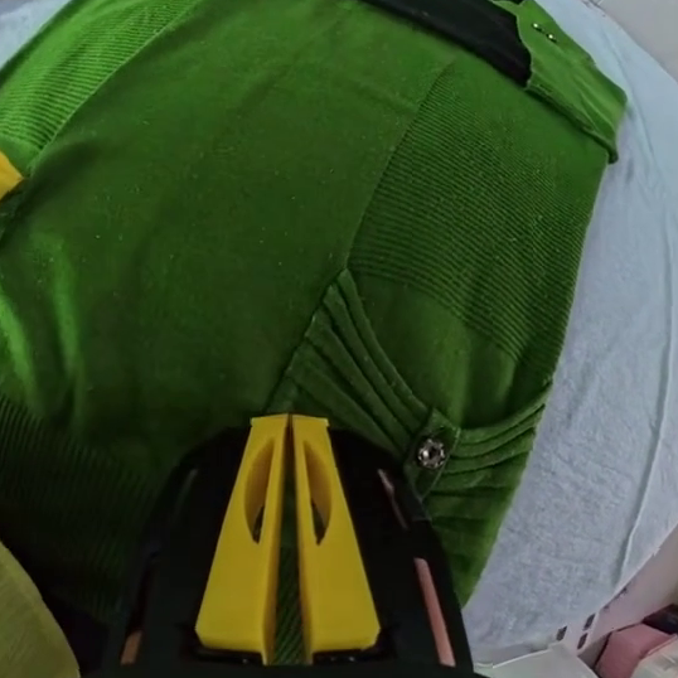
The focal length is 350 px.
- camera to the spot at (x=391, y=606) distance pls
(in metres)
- About 0.054 metres
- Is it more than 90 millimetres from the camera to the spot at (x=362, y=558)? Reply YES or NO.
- NO
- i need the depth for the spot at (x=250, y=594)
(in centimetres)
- About 5.4 centimetres
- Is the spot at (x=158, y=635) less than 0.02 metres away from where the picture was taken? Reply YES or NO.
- NO
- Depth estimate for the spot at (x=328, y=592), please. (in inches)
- About 2.2 inches
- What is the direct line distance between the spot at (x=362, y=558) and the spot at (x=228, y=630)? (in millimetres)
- About 32 millimetres
